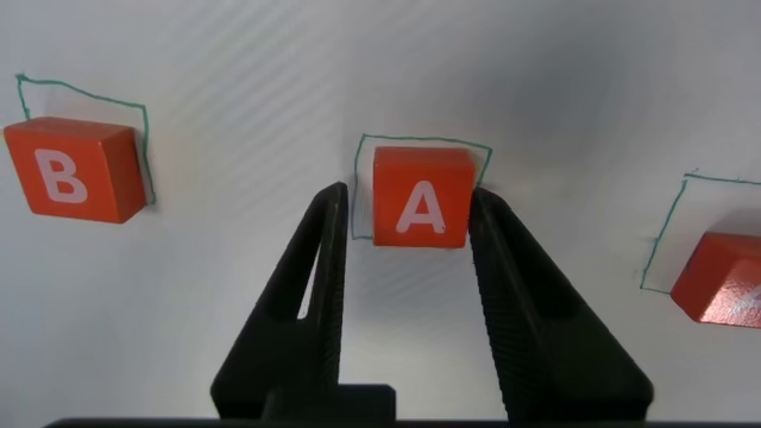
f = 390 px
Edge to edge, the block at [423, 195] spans 2.8 centimeters.
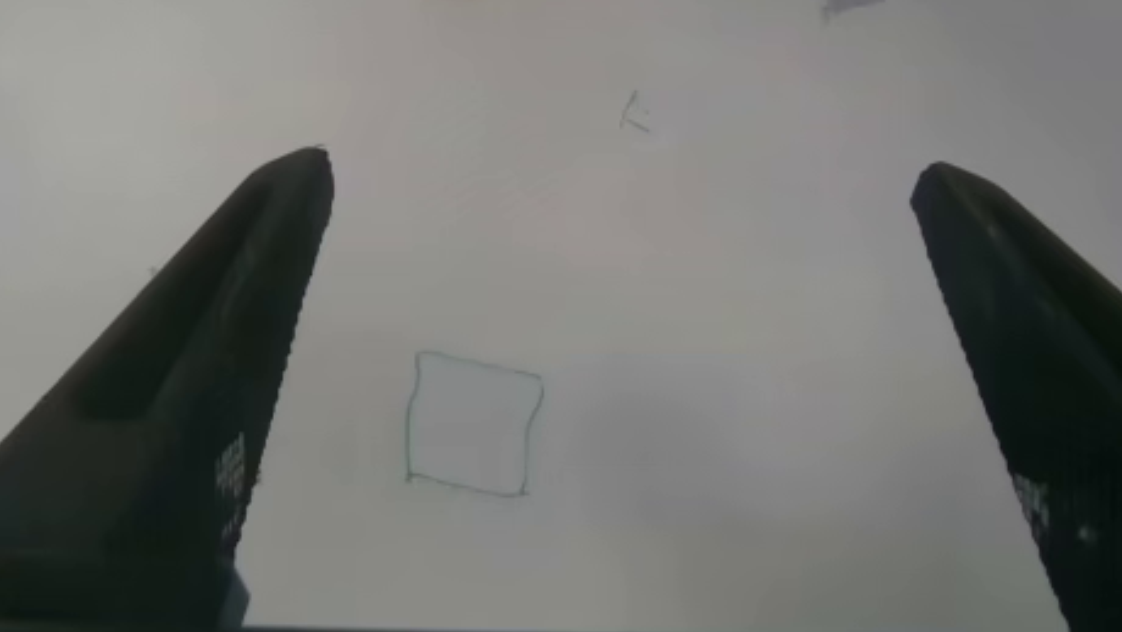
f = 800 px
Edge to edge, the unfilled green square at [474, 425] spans 4.7 centimeters.
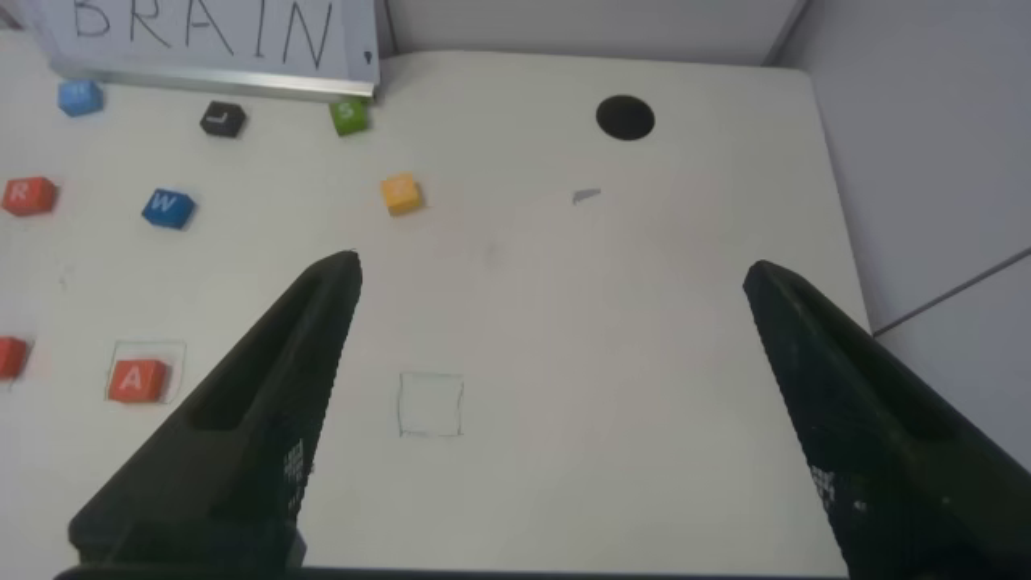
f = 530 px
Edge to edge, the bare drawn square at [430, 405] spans 5.0 centimeters.
